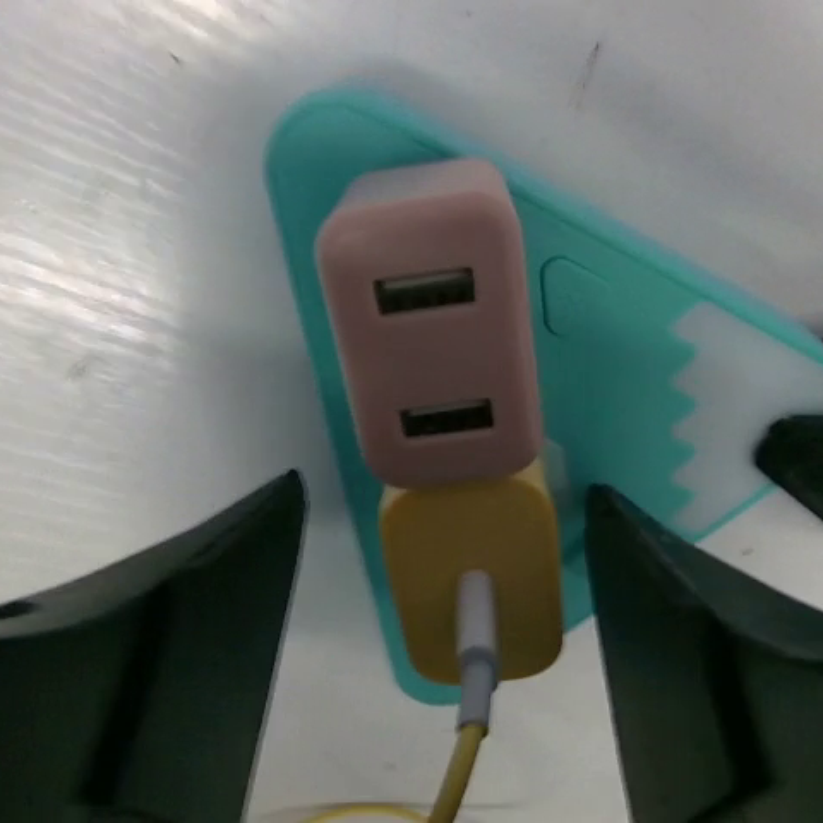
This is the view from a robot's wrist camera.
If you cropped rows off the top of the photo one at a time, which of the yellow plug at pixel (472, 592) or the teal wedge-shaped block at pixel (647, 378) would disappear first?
the teal wedge-shaped block
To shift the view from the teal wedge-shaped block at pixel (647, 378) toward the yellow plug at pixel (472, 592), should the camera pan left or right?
left
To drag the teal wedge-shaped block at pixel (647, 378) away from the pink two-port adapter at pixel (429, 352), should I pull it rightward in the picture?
yes
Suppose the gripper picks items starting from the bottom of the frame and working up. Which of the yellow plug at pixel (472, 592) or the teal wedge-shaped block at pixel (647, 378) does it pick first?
the yellow plug
